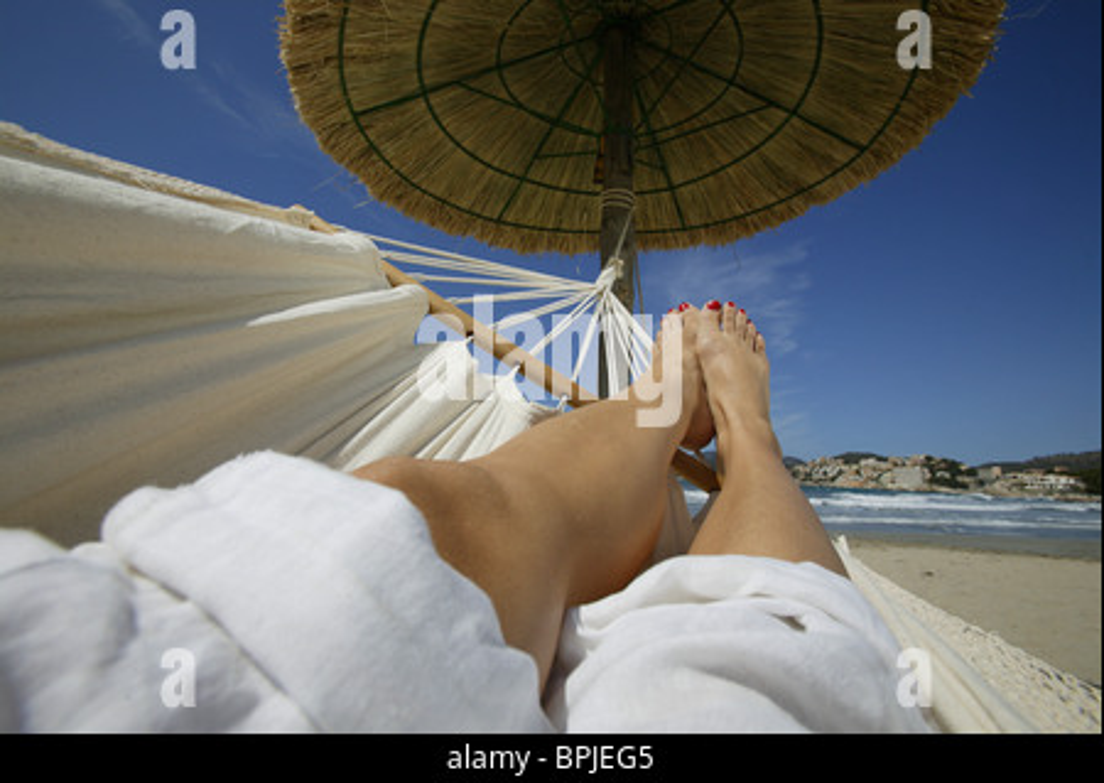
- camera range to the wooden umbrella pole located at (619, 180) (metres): 2.01
